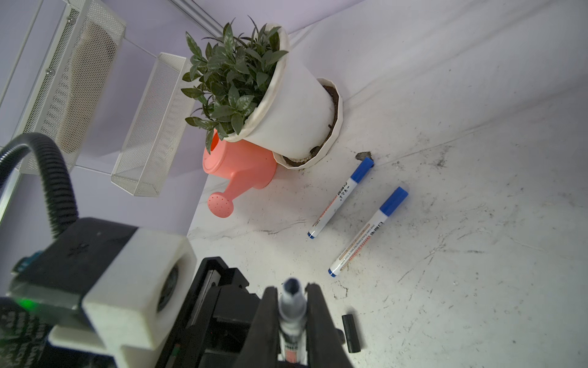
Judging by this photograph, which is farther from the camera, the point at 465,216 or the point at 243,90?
the point at 243,90

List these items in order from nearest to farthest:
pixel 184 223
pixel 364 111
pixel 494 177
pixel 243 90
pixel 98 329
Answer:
pixel 98 329 → pixel 494 177 → pixel 243 90 → pixel 364 111 → pixel 184 223

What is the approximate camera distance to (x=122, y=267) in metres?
0.07

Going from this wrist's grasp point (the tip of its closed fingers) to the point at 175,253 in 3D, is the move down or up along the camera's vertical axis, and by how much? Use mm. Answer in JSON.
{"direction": "up", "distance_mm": 24}

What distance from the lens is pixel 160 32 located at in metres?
0.56

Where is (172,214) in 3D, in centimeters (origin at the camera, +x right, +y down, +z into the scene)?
(-38.6, 10.7, 67.5)

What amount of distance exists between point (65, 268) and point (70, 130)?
19.48 inches

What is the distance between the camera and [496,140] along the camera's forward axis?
19.9 cm

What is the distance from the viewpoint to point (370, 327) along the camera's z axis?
9.22 inches

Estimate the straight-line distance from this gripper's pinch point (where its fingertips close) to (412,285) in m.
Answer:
0.18

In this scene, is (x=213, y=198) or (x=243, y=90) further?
(x=213, y=198)

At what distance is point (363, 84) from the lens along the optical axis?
12.86 inches

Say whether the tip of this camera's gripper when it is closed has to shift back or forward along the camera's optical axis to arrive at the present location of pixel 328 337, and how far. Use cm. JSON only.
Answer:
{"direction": "back", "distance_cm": 3.0}

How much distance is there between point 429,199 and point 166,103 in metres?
0.63

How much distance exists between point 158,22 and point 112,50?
0.19 m

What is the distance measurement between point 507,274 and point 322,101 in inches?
10.72

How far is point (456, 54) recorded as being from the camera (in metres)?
0.24

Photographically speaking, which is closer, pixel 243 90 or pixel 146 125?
pixel 243 90

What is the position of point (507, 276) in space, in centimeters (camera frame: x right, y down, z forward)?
(18.2, 7.6, 17.3)

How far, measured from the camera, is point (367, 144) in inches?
11.65

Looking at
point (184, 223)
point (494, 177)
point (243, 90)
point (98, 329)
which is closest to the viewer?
point (98, 329)

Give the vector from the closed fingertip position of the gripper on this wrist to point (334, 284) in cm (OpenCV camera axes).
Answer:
(5.9, 8.0, 18.2)

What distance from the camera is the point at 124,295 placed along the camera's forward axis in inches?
2.59

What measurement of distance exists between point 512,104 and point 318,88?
0.22 m

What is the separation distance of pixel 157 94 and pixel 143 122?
0.259 ft

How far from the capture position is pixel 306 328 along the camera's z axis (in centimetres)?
7.8

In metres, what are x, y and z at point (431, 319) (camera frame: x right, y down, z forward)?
(0.137, 0.126, 0.200)
